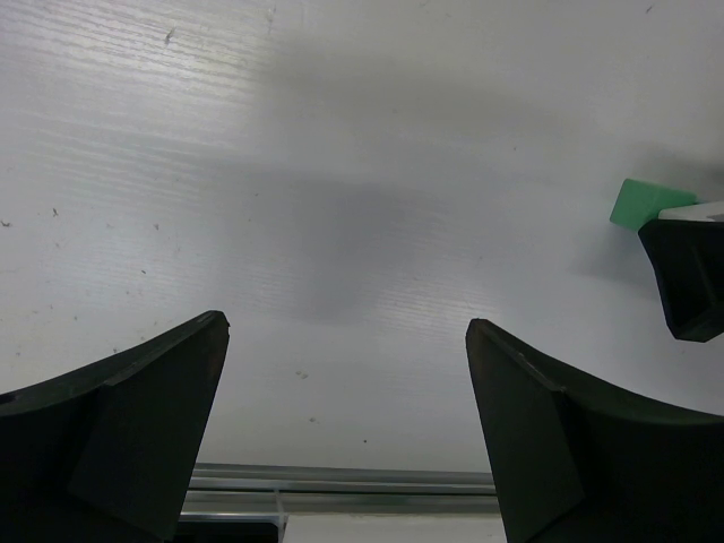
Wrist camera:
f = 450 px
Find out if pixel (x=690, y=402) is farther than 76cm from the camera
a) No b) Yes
a) No
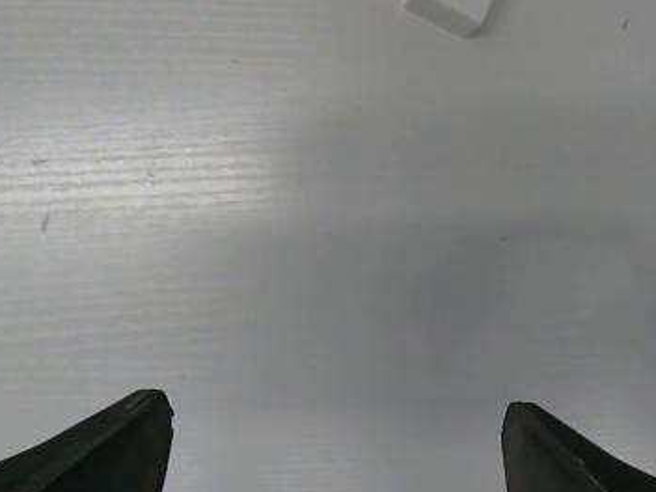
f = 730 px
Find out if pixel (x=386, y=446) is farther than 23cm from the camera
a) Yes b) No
a) Yes
